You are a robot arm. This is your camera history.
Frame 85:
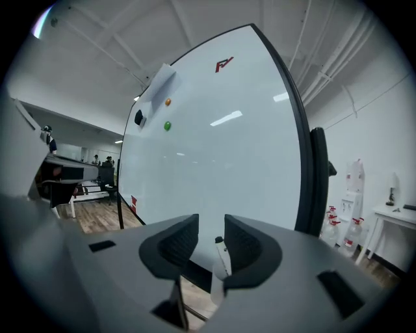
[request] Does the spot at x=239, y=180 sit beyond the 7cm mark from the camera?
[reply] yes
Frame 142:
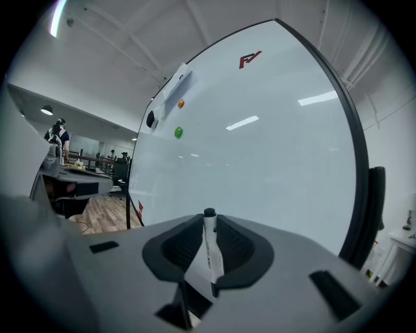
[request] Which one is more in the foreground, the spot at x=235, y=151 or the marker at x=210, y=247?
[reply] marker at x=210, y=247
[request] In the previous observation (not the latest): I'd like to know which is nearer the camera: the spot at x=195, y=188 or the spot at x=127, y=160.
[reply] spot at x=195, y=188
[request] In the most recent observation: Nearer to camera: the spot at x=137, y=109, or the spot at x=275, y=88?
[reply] spot at x=275, y=88
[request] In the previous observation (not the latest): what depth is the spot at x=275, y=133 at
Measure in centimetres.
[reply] 13.8
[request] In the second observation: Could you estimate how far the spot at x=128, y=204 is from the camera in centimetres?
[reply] 81.4
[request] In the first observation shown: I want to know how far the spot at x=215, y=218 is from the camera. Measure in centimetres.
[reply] 18.1
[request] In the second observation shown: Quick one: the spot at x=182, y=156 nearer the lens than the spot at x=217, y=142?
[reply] no
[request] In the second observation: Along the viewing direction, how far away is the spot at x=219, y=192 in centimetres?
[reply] 15.1
